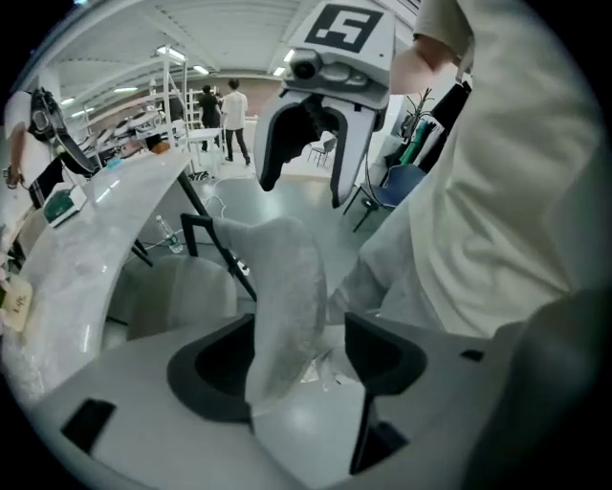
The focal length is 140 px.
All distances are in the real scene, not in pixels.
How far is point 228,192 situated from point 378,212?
6.601 ft

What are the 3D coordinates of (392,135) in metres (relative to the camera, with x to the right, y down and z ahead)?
(1.387, -1.745, 1.757)

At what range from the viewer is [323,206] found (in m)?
1.755

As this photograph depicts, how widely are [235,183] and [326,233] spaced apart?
1349 mm

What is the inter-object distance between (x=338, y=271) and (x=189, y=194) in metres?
1.140

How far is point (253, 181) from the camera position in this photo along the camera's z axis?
1.827m

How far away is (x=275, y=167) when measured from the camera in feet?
0.469

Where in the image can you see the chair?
(286,278)

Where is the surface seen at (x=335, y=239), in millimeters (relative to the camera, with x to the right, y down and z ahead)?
(299, -53, 1416)

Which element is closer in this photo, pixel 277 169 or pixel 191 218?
pixel 277 169

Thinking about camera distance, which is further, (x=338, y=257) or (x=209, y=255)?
(x=338, y=257)

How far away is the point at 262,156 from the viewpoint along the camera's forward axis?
0.130 m

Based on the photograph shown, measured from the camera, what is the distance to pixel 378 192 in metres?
1.371

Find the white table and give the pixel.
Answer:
[86,250]

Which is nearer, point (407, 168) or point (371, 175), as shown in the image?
point (407, 168)

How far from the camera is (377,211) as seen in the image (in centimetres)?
193.9

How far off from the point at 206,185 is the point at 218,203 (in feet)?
1.579

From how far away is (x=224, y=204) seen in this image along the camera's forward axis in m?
1.415

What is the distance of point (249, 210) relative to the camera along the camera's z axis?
1.447m
